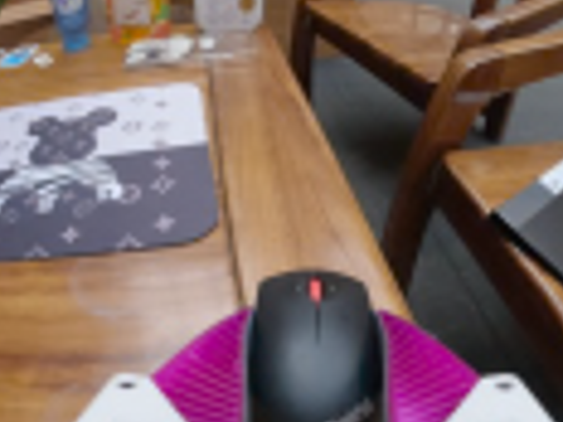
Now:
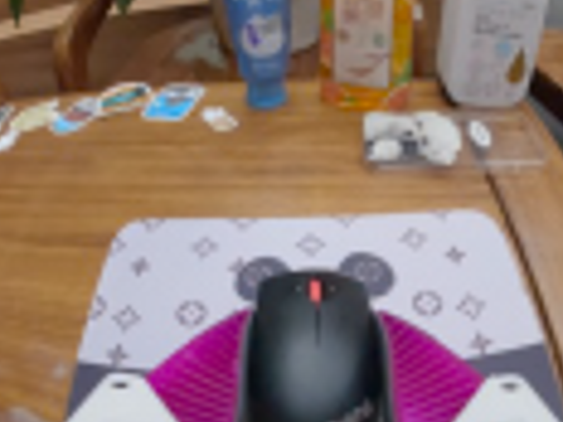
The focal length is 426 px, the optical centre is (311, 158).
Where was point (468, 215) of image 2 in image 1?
[180, 86]
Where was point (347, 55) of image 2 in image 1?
[121, 6]
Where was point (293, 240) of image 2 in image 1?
[65, 107]
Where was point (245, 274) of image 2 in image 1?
[33, 125]
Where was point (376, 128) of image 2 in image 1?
[136, 48]
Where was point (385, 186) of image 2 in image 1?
[132, 77]
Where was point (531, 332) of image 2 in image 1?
[199, 137]
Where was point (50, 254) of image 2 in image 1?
out of view
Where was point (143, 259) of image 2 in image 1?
out of view
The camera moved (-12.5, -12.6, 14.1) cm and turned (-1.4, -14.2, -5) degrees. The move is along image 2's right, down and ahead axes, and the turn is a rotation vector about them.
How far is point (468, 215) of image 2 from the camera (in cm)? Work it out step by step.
Same point in image 1: (180, 86)
Lens distortion: too large to triangulate
Depth by eye ≈ 27.0 cm
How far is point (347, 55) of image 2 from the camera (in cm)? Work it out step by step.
Same point in image 1: (121, 6)
Lens distortion: too large to triangulate
Depth by eye ≈ 34.6 cm
